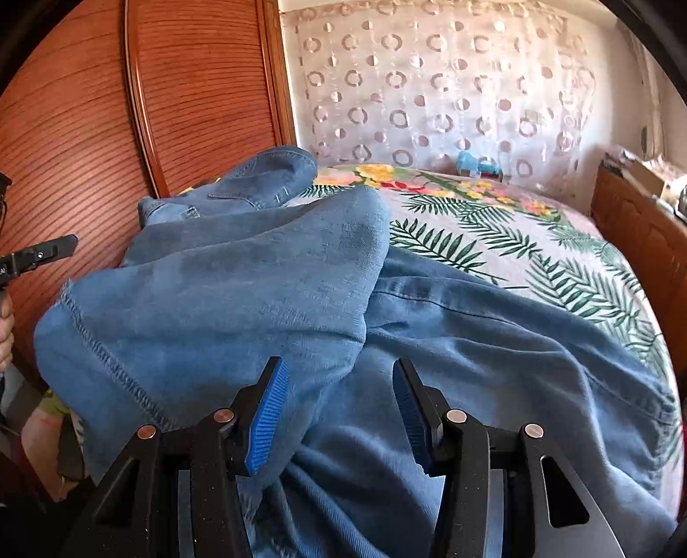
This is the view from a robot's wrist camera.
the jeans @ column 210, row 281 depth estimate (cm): 16.0
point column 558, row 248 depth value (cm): 28.2
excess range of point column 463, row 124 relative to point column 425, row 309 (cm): 134.3
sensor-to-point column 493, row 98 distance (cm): 132.3
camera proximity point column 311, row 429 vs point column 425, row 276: point column 311, row 429
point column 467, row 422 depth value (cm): 7.0
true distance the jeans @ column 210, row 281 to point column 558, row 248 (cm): 38.9
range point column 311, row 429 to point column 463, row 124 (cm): 199.2
